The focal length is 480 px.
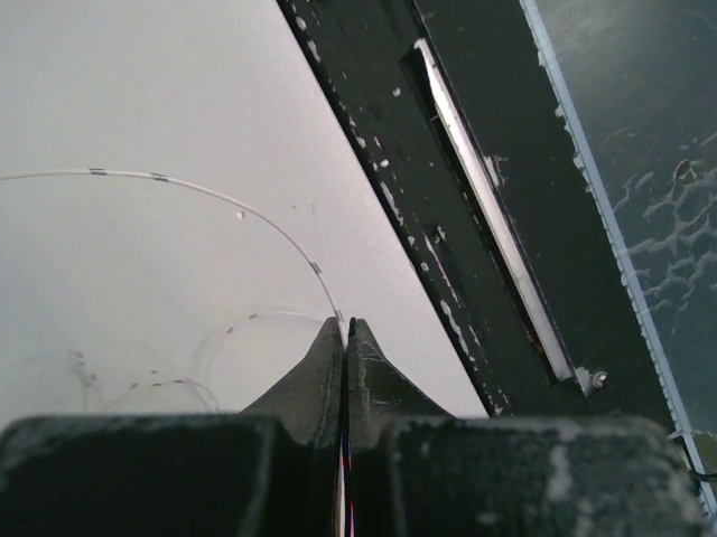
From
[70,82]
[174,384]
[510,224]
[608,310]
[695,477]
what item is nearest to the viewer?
[70,82]

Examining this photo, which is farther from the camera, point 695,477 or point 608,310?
point 695,477

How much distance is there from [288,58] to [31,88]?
0.122 metres

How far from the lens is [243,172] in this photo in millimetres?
253

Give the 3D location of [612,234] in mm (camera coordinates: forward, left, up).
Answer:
(312, -164, 22)

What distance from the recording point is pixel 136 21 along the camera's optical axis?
0.748 feet

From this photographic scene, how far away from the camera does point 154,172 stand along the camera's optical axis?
242 millimetres

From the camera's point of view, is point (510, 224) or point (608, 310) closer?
point (510, 224)

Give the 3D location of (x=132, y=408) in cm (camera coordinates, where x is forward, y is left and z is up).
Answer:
(25.9, 12.3, -7.7)

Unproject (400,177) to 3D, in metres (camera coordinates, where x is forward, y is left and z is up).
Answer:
(0.273, -0.024, 0.052)

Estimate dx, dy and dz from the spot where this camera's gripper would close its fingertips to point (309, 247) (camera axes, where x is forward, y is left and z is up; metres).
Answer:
(0.119, 0.024, 0.030)

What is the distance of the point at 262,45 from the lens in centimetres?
24.4

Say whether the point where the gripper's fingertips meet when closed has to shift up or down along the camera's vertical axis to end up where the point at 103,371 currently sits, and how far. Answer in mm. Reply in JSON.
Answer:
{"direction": "down", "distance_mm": 37}

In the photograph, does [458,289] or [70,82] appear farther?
[458,289]

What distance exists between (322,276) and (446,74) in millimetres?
132

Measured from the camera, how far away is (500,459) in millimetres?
32

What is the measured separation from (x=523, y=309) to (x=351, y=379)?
0.238m

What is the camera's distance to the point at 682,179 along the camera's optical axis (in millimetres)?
319

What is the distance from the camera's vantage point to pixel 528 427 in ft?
0.109

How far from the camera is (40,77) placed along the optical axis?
22.2 cm

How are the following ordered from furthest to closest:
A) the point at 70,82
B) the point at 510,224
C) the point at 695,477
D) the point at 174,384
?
1. the point at 695,477
2. the point at 510,224
3. the point at 174,384
4. the point at 70,82

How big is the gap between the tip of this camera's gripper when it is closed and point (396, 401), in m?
0.067

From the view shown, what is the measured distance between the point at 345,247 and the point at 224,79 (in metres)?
0.108

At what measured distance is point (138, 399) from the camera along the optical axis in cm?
25.9

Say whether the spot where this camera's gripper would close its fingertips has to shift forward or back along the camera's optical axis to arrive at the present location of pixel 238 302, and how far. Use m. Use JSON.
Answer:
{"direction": "forward", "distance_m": 0.114}

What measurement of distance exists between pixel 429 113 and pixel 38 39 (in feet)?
0.643
